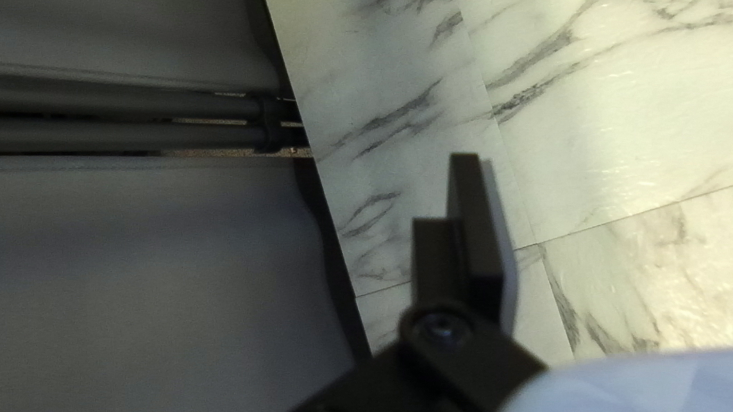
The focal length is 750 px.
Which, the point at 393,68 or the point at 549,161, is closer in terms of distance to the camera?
the point at 549,161

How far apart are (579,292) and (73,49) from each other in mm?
364

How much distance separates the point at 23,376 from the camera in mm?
378

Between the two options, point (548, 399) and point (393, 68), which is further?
point (393, 68)

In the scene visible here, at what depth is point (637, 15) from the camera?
19.03 inches

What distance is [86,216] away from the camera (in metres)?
0.44

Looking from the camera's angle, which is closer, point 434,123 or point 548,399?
point 548,399

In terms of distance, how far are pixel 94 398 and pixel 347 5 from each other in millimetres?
341

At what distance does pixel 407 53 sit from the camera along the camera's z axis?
1.848 ft

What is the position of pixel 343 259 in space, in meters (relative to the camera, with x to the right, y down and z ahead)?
(-0.019, 0.044, 0.612)

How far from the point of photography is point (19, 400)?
37.2 cm

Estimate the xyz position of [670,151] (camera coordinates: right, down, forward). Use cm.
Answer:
(19.7, -3.5, 48.0)

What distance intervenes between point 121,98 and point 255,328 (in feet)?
0.59

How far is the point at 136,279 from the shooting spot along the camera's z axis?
456mm

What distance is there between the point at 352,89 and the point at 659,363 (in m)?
0.52

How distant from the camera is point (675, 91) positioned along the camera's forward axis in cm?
47.6

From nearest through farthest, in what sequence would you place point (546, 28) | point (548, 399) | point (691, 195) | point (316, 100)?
point (548, 399)
point (691, 195)
point (546, 28)
point (316, 100)

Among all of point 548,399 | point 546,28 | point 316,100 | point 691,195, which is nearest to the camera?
point 548,399

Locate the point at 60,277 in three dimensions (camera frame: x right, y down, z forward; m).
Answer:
(-0.166, 0.039, 0.413)

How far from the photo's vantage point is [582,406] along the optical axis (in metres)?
0.07

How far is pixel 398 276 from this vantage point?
579 millimetres

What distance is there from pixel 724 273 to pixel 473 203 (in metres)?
0.41

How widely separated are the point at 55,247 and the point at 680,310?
15.06 inches
